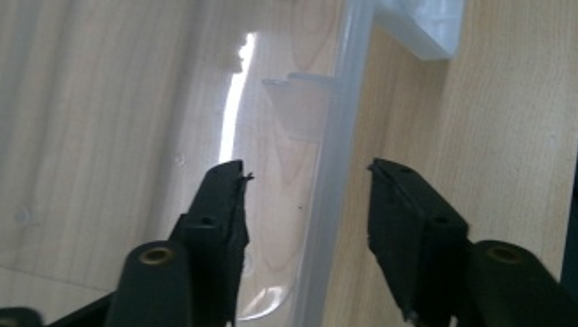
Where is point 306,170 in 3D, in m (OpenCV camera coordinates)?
(0.008, 0.003, 0.185)

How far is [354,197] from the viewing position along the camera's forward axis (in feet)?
0.599

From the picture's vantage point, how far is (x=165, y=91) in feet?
0.632

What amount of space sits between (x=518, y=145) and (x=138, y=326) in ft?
0.593

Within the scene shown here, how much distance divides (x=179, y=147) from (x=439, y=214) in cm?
14.3

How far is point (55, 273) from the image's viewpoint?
0.625 feet

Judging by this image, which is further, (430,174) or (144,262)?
(430,174)

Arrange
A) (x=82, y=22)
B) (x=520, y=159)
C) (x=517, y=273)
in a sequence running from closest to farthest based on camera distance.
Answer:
1. (x=517, y=273)
2. (x=520, y=159)
3. (x=82, y=22)

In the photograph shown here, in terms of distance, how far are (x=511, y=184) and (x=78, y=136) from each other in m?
0.213

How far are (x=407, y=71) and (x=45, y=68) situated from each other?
0.620ft

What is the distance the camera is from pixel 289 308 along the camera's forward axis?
0.596ft

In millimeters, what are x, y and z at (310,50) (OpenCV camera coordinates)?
(10, -55, 189)

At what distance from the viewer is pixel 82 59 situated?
19.8cm

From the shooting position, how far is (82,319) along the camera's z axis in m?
0.061

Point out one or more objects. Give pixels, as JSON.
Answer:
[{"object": "white latch", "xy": [425, 2]}]

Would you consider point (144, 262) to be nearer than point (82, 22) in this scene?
Yes

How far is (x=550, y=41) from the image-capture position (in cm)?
18.2

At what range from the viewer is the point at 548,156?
178 mm
